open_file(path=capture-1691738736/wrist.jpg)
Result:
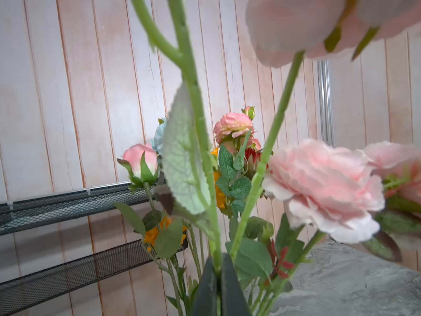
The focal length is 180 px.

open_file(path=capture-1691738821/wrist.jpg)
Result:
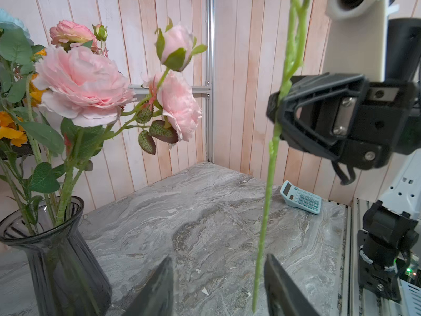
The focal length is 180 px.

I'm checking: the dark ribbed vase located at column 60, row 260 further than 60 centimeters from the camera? No
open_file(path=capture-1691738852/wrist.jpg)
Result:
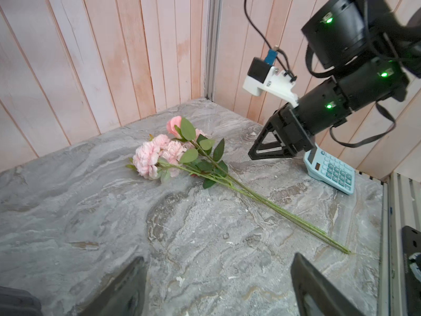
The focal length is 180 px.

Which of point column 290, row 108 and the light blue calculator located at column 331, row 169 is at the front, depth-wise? Point column 290, row 108
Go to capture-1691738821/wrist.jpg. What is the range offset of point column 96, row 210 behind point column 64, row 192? Around 39.7 centimeters
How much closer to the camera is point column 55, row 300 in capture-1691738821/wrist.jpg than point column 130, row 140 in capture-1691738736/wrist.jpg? 17.4 centimeters
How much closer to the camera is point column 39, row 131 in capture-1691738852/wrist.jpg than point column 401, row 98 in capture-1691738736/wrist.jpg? 13.6 centimeters
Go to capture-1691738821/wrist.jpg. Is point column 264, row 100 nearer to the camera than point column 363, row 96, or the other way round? Point column 363, row 96
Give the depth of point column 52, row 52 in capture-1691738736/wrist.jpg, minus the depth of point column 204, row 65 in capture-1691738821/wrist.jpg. -50.7 centimeters
